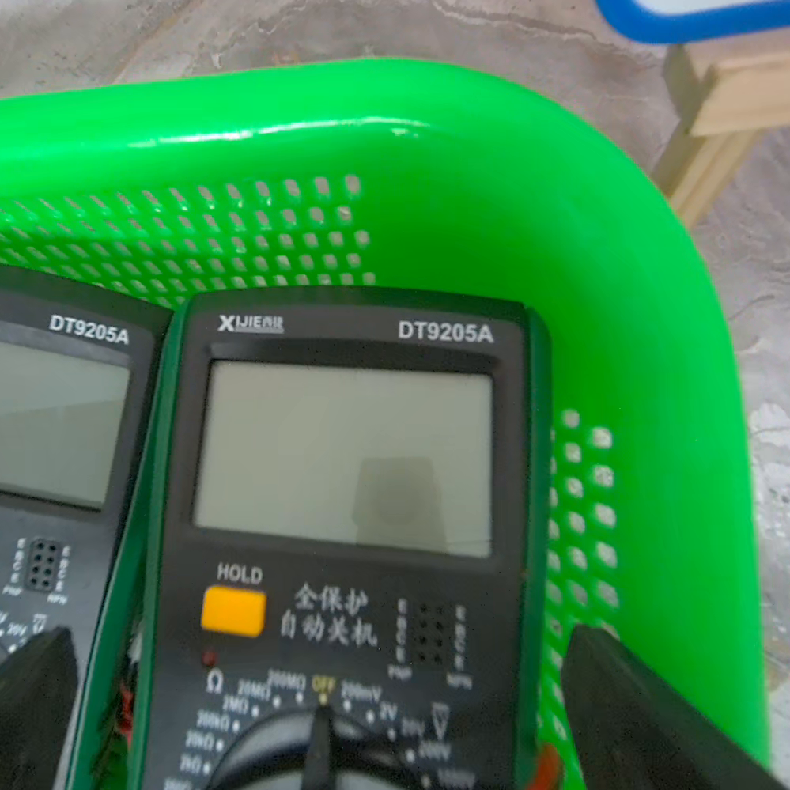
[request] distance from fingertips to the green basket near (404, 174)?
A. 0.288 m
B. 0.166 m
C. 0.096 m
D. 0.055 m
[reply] C
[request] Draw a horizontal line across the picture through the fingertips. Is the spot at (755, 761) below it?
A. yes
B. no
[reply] A
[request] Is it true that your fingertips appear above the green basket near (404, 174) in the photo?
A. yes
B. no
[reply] B
